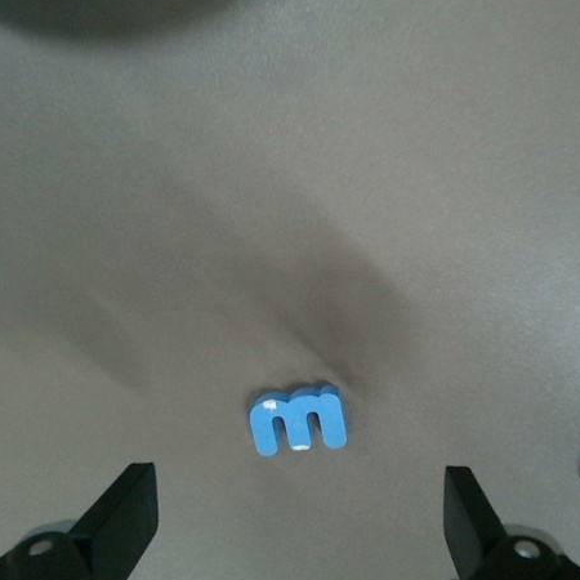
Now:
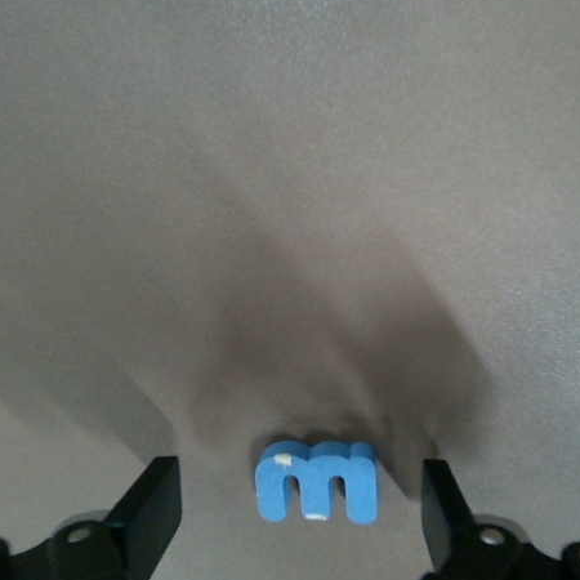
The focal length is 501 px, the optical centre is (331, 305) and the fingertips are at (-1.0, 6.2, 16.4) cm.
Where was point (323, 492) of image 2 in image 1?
[303, 427]
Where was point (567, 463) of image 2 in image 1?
[486, 380]
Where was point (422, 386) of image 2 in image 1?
[366, 333]
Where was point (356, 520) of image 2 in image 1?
[332, 446]
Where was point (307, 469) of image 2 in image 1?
[288, 410]
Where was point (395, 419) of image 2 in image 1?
[349, 363]
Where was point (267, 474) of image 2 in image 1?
[259, 418]
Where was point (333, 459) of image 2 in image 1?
[307, 398]
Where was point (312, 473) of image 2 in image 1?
[293, 412]
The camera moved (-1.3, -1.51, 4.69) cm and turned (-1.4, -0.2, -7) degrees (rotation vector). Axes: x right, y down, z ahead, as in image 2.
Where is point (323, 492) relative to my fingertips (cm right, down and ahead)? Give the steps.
In image 1: (303, 427)
Lens distortion: small
Without the rotation = (303, 427) rotated by (1.4, 0.2, 7) degrees = (291, 410)
Shift in y = 410 - 492 = -82 px
Pixels from centre = 410 - 305 = 105 px
Depth = (focal length · move down - pixels from centre · move ahead) / shift = (501 · (-1.51) - 105 · 4.69) / (-82) = (-756.51 - 492.45) / (-82) = -1248.96 / (-82) = 15.2 cm
Right of the camera = (x - centre x) · depth / focal length = (323 - 331) · 15.2 / 501 = -0.2 cm
Down from the camera = (y - centre y) · depth / focal length = (492 - 305) · 15.2 / 501 = 5.7 cm
From the fingertips = (right, down, depth) - fingertips = (-0.2, 5.7, 15.2) - (-1.0, 6.2, 16.4) = (0.8, -0.5, -1.2) cm
If I closed now, would that point be between the fingertips? yes
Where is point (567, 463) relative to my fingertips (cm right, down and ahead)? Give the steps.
In image 1: (486, 380)
Lens distortion: small
Without the rotation = (486, 380) rotated by (1.4, 0.2, 7) degrees = (478, 386)
Shift in x = 478 - 567 = -89 px
Pixels from centre = 478 - 331 = 147 px
Depth = (focal length · move right - pixels from centre · move ahead) / shift = (501 · (-1.3) - 147 · 4.69) / (-89) = (-651.3 - 689.43) / (-89) = -1340.73 / (-89) = 15.1 cm
Right of the camera = (x - centre x) · depth / focal length = (567 - 331) · 15.1 / 501 = 7.1 cm
Down from the camera = (y - centre y) · depth / focal length = (463 - 305) · 15.1 / 501 = 4.8 cm
From the fingertips = (right, down, depth) - fingertips = (7.1, 4.8, 15.1) - (-1.0, 6.2, 16.4) = (8.1, -1.4, -1.3) cm
If I closed now, would that point be between the fingertips? no
